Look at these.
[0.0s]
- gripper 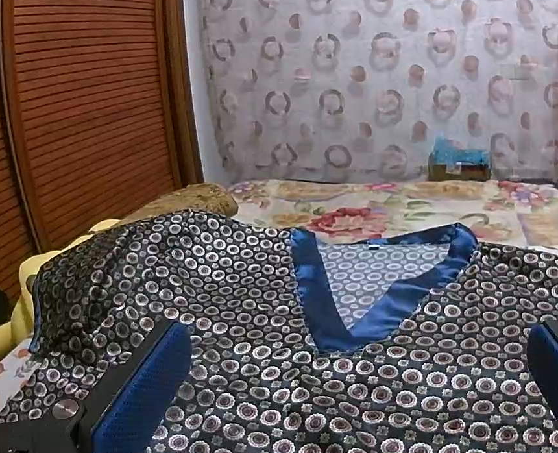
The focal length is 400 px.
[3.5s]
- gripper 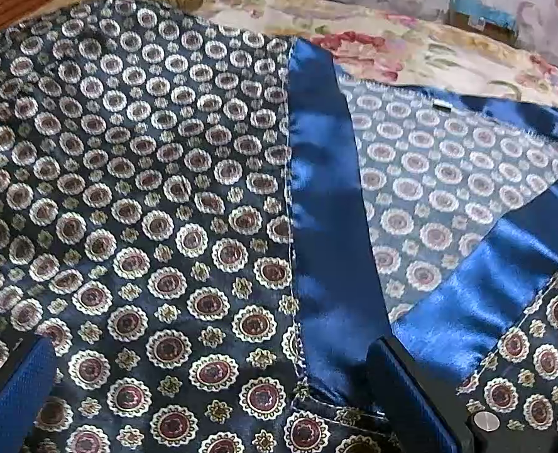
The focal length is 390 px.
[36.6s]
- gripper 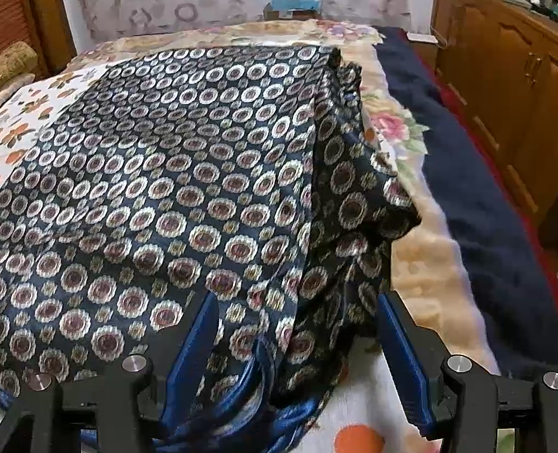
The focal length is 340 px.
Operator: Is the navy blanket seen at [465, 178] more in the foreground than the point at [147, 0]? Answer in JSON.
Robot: {"value": true}
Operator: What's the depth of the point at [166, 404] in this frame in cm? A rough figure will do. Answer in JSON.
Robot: {"value_cm": 7}
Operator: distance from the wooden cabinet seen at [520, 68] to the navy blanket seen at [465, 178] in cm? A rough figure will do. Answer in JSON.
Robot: {"value_cm": 83}
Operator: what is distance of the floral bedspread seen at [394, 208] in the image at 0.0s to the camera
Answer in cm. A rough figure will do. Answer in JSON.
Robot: {"value_cm": 128}
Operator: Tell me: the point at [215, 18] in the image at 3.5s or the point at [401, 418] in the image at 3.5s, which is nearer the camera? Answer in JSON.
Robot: {"value": "point at [401, 418] in the image at 3.5s"}
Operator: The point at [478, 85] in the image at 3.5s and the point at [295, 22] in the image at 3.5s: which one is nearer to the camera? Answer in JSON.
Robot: {"value": "point at [478, 85] in the image at 3.5s"}
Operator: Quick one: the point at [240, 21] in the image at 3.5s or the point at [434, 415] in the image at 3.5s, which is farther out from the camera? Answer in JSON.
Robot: {"value": "point at [240, 21] in the image at 3.5s"}
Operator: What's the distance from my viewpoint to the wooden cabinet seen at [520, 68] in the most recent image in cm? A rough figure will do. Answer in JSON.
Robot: {"value_cm": 96}
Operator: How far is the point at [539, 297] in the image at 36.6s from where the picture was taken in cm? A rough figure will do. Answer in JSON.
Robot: {"value_cm": 40}
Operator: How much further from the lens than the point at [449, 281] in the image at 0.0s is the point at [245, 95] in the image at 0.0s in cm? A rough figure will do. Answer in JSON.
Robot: {"value_cm": 186}
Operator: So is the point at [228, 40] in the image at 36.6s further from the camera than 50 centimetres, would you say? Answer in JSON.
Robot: {"value": true}
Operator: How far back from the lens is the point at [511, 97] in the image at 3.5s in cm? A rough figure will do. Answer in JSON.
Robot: {"value_cm": 80}
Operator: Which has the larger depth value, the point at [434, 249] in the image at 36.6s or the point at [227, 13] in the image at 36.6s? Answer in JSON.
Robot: {"value": "point at [227, 13] in the image at 36.6s"}
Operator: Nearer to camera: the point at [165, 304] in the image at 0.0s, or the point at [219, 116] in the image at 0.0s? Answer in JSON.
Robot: {"value": "point at [165, 304] in the image at 0.0s"}
